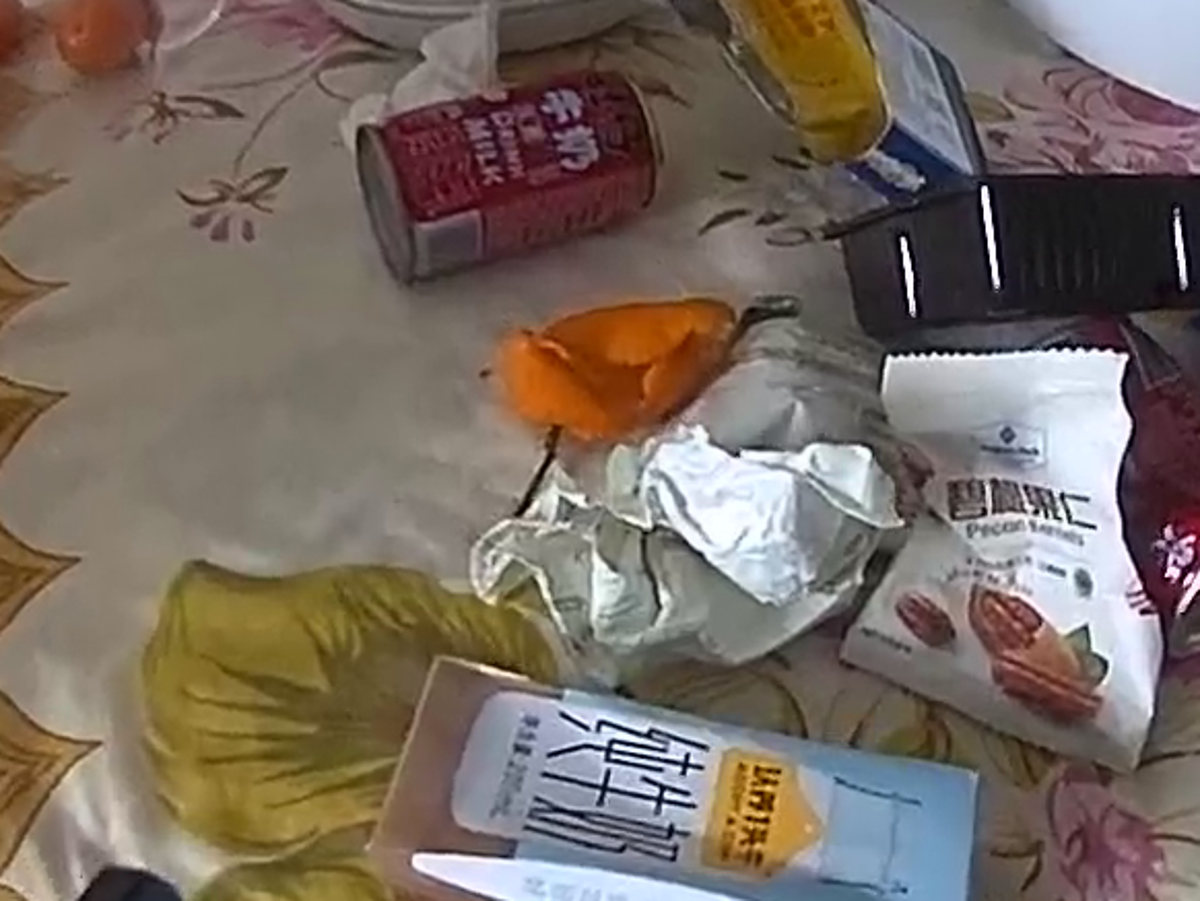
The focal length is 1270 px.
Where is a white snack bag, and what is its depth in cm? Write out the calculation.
Pixel: (1009, 611)
Edge pixels: (991, 724), (1049, 351)
Span in the image = sqrt((1049 - 991)^2 + (724 - 351)^2) = 377 px
Real span ≈ 9.1 cm
Distance = focal length * real span / span in the image = 1270 * 9.1 / 377 = 30.7 cm
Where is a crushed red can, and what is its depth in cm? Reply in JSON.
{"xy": [506, 174], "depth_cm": 35.9}
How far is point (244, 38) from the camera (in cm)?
46.1
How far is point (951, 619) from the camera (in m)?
0.308
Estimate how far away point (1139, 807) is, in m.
0.290
